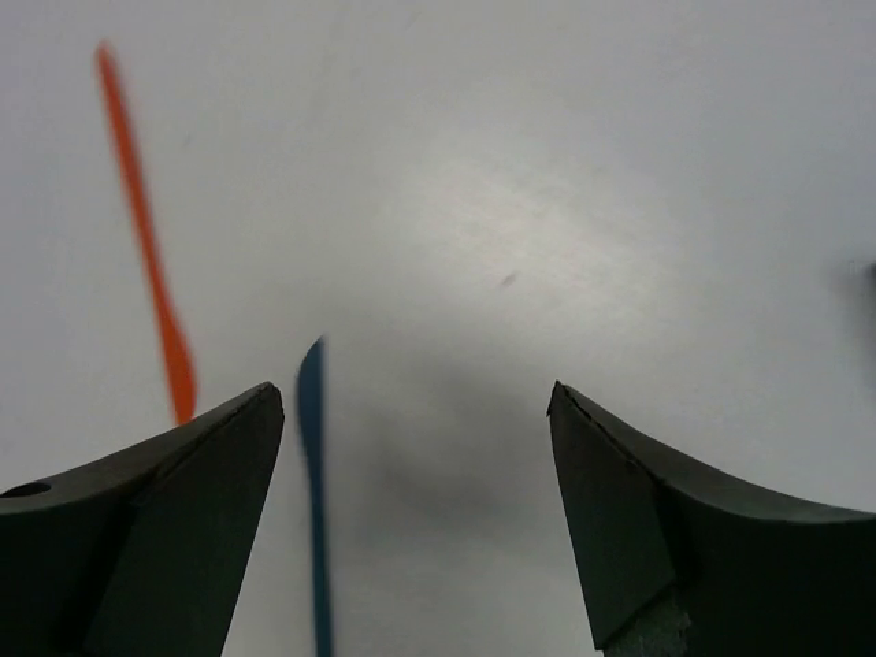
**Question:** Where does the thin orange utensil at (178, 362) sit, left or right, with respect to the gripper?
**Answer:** My answer: left.

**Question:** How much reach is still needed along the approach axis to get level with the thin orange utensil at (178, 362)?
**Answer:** I'd say 0.070 m.

